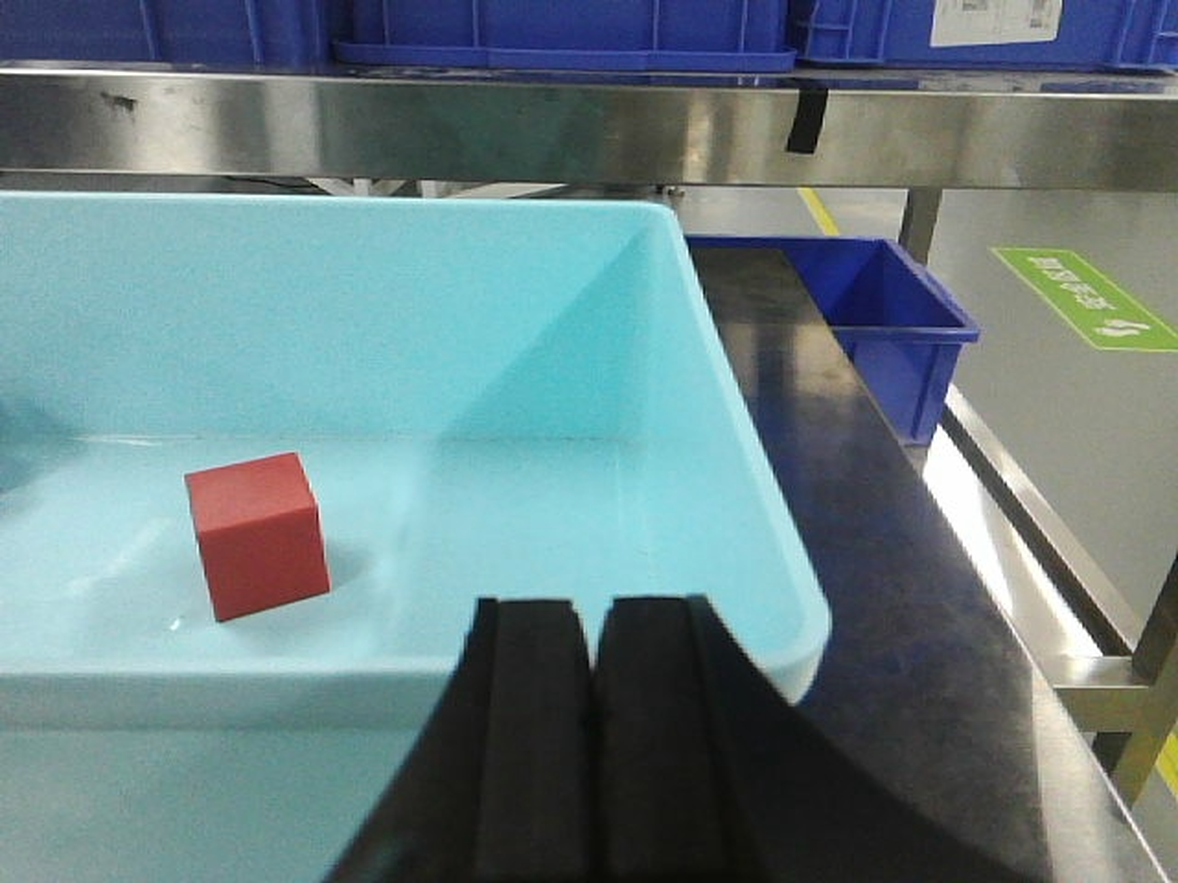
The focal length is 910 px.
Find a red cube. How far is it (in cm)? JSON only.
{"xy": [260, 534], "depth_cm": 27.3}
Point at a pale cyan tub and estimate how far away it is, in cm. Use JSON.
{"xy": [746, 499], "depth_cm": 19.4}
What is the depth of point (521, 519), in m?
0.333
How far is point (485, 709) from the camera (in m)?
0.091
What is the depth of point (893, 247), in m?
1.310
